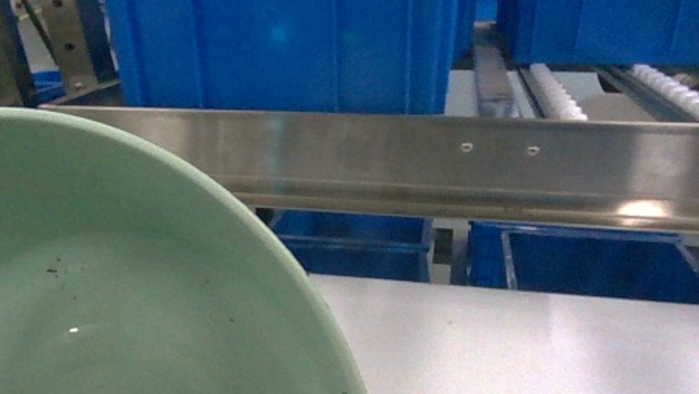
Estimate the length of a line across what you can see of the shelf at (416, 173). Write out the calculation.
Actual span ≈ 9.8 cm
Edges: (415, 215), (418, 117)
Span in the image = √((418 − 415)² + (215 − 117)²) = 98 px
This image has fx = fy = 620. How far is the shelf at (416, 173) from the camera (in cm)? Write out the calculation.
Distance = focal length × actual span ÷ span in the image = 620 × 9.8 ÷ 98 = 62.0 cm
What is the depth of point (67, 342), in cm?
12.6
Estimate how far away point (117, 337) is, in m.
0.124
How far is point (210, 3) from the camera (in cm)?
57.9
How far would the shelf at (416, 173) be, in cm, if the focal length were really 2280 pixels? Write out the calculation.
Distance = focal length × actual span ÷ span in the image = 2280 × 9.8 ÷ 98 = 228.0 cm
